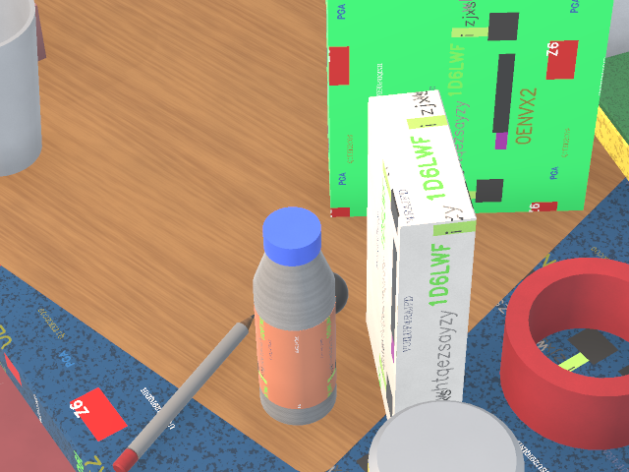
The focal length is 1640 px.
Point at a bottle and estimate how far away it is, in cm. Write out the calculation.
Pixel: (295, 320)
Edge pixels: (255, 317), (335, 314)
Span in pixels = sqrt((335 - 255)**2 + (317 - 314)**2) = 80 px
True span ~ 4.3 cm
Depth = focal length * true span / span in pixels = 1640 * 4.3 / 80 = 88.2 cm
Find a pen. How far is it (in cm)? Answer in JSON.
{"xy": [182, 396], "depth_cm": 93.3}
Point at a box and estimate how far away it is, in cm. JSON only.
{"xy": [417, 251], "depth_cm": 80.0}
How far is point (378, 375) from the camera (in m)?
0.945
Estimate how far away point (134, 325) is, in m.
0.981
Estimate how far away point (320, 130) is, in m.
1.096
